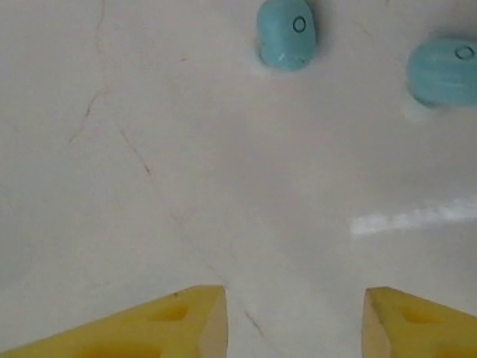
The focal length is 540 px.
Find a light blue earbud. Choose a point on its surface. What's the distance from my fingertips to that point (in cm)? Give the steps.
Where the fingertips would meet: pixel (295, 312), depth ≈ 9.4 cm
Light blue earbud: pixel (451, 72), depth ≈ 12.8 cm
Forward = object depth − fingertip depth = 12.8 − 9.4 = 3.4 cm
Right of the fingertips ≈ 3.7 cm
Down from the fingertips ≈ -4.4 cm
Distance = √(forward² + right² + down²) = √(3.4² + 3.7² + (-4.4)²) = 6.7 cm
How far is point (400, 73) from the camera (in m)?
0.15
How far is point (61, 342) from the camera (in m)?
0.07
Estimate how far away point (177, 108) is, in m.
0.19
